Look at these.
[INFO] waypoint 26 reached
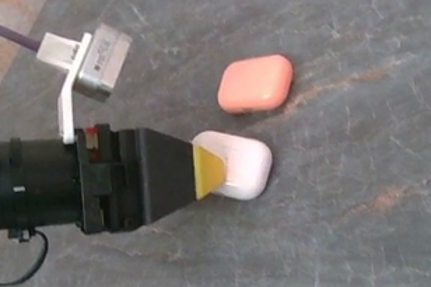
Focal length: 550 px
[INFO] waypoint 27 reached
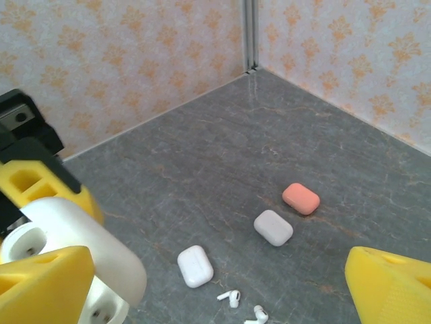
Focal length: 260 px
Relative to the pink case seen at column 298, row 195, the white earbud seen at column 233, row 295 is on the left in the image.
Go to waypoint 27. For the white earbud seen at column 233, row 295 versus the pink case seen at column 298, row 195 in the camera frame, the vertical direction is down.
